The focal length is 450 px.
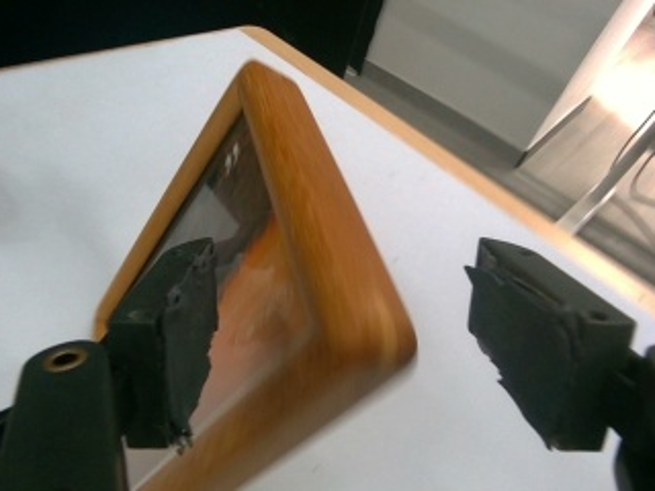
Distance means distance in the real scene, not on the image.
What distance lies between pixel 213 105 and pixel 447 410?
0.325 m

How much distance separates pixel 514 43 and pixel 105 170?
1.576m

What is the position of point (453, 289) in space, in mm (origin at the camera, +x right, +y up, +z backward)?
(91, -32, -327)

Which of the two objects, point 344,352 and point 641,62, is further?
point 641,62

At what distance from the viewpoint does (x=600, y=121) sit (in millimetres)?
2191

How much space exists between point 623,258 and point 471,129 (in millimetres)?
699

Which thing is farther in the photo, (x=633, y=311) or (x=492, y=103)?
(x=492, y=103)

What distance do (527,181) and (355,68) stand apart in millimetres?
856

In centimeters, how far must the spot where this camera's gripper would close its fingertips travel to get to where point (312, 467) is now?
15.2

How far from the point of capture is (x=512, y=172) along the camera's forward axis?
1.720 meters

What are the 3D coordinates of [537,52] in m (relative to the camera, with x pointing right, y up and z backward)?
(0.695, 0.643, -1.503)

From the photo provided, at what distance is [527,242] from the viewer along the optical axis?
0.381 metres

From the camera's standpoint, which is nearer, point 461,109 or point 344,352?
point 344,352

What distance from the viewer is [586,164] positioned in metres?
1.888

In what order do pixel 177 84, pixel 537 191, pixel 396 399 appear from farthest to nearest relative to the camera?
1. pixel 537 191
2. pixel 177 84
3. pixel 396 399

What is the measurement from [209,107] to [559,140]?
195.1cm

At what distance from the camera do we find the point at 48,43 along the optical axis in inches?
26.40

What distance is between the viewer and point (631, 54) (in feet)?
9.741

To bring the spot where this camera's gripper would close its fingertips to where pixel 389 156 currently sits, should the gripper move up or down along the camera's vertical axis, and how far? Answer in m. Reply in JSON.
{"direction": "up", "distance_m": 0.090}

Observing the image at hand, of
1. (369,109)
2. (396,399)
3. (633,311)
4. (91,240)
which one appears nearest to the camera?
(396,399)

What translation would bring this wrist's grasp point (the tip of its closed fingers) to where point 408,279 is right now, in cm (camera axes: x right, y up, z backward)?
(5.4, -1.8, -21.0)

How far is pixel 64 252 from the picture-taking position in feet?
0.893

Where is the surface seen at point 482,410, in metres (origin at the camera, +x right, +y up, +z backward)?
(0.091, -0.097, -0.266)

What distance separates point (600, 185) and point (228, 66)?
1.569 meters

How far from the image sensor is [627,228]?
1.667 metres

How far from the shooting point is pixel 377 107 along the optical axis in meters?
0.509

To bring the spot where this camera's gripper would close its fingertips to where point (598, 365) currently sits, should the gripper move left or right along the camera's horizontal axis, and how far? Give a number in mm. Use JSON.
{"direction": "right", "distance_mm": 38}
